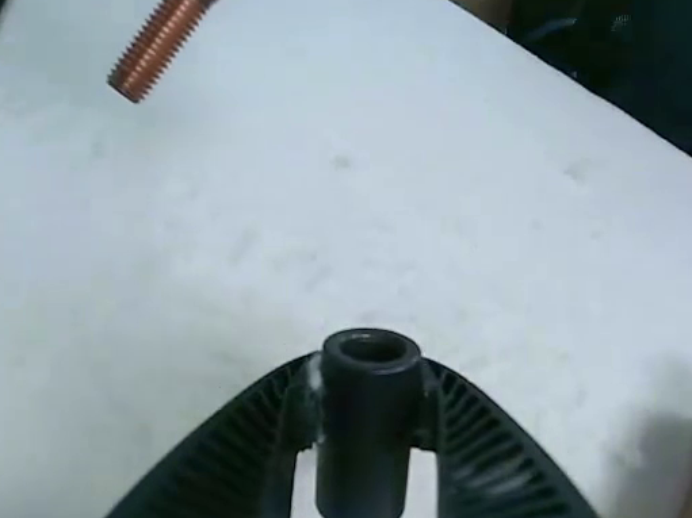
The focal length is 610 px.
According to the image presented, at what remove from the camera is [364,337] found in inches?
5.32

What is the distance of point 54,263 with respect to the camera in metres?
0.25

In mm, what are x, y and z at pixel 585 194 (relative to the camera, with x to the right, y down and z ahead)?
(145, -39, 364)

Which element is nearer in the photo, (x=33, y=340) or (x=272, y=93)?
(x=33, y=340)

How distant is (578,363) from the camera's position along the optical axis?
27.6 cm

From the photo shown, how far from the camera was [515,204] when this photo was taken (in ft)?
1.12

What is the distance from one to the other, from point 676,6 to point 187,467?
0.62 metres

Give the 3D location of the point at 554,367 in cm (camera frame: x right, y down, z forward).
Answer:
(9.5, 4.9, 27.1)

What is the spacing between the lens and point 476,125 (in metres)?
0.39

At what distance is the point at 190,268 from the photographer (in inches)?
10.25

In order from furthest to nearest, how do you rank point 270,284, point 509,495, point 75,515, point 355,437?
point 270,284 → point 75,515 → point 355,437 → point 509,495

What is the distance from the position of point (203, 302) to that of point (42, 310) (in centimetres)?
5.7

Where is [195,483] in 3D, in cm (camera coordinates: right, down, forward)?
(-2.3, 3.4, 9.4)

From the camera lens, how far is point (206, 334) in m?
0.24

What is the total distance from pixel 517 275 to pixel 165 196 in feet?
0.57

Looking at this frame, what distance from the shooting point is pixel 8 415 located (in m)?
0.20

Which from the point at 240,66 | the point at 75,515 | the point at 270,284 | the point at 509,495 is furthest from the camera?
the point at 240,66

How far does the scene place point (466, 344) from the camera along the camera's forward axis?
26.7 centimetres

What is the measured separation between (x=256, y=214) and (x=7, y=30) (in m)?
0.17

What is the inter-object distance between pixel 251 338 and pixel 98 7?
0.24 metres

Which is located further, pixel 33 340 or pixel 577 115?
pixel 577 115

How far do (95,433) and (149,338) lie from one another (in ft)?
0.13
